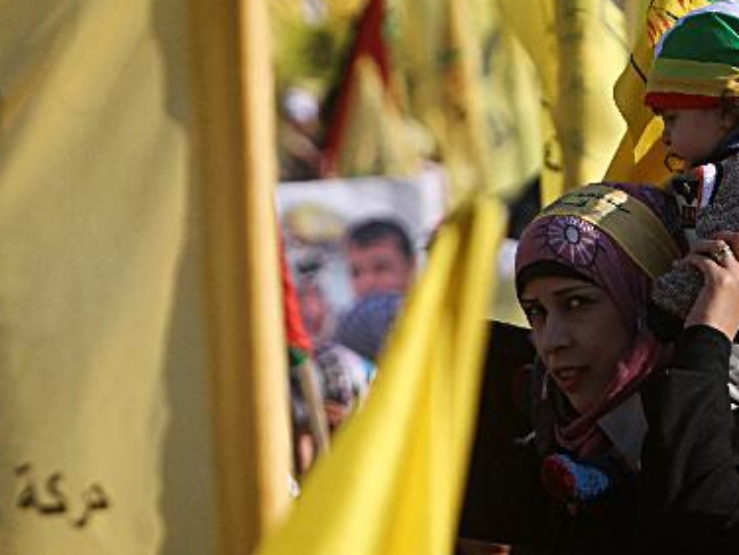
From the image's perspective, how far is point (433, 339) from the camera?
166 inches

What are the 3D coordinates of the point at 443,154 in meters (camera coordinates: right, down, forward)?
(0.35, -0.58, 24.37)

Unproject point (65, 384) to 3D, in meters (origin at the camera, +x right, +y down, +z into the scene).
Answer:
(-0.29, 0.10, 4.87)

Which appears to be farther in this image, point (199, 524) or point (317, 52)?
point (317, 52)

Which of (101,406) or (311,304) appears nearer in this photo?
(101,406)

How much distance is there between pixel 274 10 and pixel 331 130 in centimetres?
740

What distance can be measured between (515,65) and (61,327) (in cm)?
1963

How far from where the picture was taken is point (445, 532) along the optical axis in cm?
422

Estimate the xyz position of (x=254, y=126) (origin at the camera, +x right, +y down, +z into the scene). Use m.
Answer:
(-0.11, -0.14, 4.84)

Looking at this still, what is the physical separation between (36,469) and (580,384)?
1.86 metres

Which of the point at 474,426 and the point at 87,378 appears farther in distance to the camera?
the point at 474,426

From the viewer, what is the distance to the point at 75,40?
5.02 meters

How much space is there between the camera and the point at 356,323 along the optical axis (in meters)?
14.4

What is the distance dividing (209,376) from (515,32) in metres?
5.80

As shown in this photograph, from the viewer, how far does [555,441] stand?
6702 millimetres

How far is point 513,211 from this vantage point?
2487 centimetres

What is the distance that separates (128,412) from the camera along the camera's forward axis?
4.84 m

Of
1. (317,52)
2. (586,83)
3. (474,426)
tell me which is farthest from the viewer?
(317,52)

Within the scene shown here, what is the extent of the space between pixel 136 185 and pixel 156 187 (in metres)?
0.03

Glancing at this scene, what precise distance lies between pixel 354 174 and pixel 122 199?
15.7 meters

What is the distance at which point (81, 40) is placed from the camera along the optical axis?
5012mm

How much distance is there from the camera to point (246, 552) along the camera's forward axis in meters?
4.76

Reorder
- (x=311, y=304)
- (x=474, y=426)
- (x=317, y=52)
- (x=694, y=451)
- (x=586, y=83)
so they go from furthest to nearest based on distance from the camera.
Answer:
(x=317, y=52) > (x=311, y=304) > (x=586, y=83) > (x=474, y=426) > (x=694, y=451)
